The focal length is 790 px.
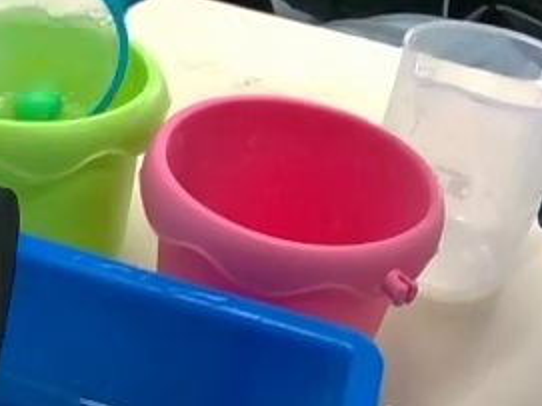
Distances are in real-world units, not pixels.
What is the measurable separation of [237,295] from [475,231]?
6.21 inches

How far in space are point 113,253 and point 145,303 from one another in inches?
3.95

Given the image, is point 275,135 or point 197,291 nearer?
point 197,291

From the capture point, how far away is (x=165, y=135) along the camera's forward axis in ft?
0.94

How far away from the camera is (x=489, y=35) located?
15.56 inches

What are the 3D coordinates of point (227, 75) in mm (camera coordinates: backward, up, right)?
(-558, 90, -32)

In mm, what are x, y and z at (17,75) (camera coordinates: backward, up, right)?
(-331, 54, -108)

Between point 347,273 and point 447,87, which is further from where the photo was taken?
point 447,87

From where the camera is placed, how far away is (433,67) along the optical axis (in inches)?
15.27

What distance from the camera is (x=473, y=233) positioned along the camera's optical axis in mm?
370

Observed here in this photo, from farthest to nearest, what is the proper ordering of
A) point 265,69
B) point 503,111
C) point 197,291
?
1. point 265,69
2. point 503,111
3. point 197,291

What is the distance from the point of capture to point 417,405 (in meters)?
0.33

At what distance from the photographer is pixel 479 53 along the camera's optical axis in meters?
0.40

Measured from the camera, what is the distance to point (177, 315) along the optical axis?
9.24 inches

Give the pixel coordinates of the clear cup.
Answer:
[491,153]

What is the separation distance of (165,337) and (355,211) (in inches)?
4.97

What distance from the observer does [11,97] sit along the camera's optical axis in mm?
330
